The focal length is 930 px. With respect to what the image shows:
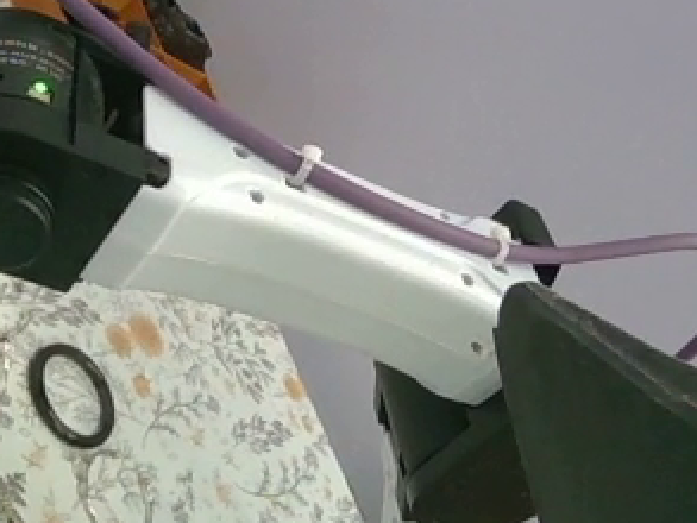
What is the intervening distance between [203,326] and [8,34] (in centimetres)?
58.2

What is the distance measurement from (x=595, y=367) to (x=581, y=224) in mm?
848

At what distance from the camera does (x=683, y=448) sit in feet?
0.316

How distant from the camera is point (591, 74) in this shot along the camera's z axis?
3.104ft

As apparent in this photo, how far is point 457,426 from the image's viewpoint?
0.403 metres

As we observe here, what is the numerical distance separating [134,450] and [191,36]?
48.8cm

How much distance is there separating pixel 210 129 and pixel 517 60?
2.353ft

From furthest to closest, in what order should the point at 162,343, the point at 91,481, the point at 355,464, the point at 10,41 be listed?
the point at 355,464, the point at 162,343, the point at 91,481, the point at 10,41

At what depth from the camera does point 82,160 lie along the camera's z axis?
0.859 ft

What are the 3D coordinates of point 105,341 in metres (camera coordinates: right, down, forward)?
(-0.186, 0.061, 0.702)

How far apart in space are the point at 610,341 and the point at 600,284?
83.2 cm

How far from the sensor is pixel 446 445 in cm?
40.3

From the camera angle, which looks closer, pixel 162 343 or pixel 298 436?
pixel 162 343

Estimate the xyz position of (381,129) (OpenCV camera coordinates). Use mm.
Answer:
(35, -147, 1028)

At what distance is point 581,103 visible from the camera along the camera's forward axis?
3.108 feet

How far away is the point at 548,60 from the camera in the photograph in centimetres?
96.4

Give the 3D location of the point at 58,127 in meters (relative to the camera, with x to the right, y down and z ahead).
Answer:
(-0.085, -0.039, 0.262)

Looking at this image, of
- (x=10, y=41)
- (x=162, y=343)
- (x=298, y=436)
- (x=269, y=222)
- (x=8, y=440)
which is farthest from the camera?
(x=298, y=436)

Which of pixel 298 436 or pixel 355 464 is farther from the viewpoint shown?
pixel 355 464

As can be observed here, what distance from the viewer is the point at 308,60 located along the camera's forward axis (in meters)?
1.070

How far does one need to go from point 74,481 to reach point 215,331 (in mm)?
282

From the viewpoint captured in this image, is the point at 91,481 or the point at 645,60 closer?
the point at 91,481

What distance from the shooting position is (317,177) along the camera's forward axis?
333 millimetres
